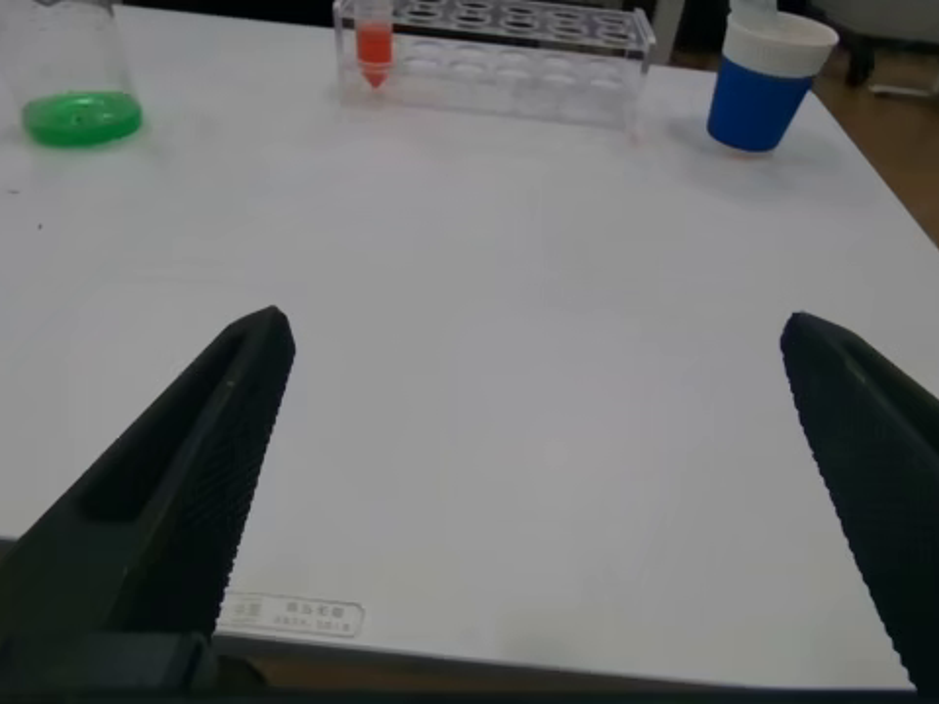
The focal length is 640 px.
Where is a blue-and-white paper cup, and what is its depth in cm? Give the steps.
Pixel: (775, 51)
Edge pixels: (719, 72), (806, 89)
Size in pixels = sqrt((806 - 719)^2 + (89 - 72)^2) = 89 px
Actual size: about 6.2 cm
Depth = focal length * actual size / size in pixels = 640 * 6.2 / 89 = 44.6 cm
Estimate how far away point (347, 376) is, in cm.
29.6
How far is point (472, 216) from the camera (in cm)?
40.5
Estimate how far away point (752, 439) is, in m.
0.290
